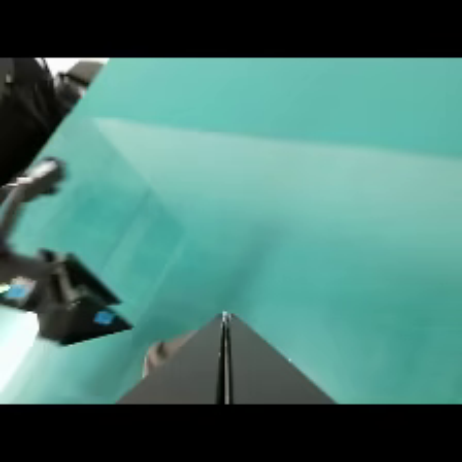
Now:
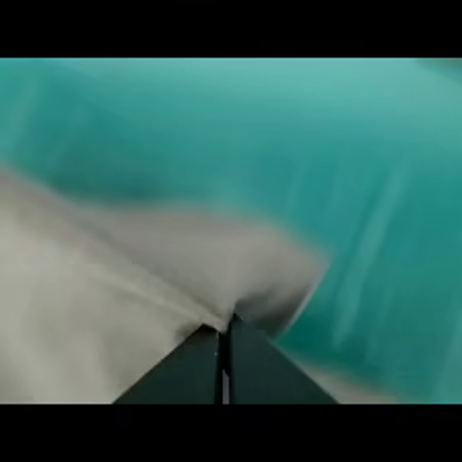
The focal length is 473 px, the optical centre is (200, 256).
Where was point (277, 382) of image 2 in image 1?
on the gripper
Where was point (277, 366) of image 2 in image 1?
on the gripper
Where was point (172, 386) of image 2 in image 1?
on the gripper
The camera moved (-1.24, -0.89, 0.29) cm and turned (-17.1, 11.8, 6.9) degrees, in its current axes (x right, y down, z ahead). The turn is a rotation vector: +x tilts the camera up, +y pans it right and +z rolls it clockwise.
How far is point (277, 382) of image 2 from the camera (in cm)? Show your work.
Same point in image 1: it moves with the camera, so can't triangulate
Estimated depth ≈ 11.2 cm
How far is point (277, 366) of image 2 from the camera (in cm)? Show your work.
Same point in image 1: it moves with the camera, so can't triangulate
Estimated depth ≈ 12.2 cm
